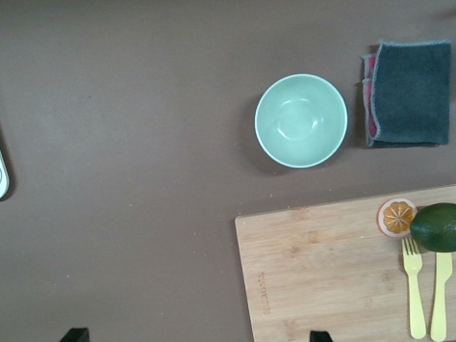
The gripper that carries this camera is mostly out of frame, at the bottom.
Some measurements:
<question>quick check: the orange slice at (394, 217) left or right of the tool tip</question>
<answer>right</answer>
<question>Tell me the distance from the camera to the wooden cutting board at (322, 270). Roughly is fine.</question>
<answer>about 556 millimeters</answer>
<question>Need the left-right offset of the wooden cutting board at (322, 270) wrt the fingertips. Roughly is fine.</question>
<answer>156 millimeters to the right</answer>
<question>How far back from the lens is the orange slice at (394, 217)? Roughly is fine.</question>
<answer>about 533 millimeters</answer>
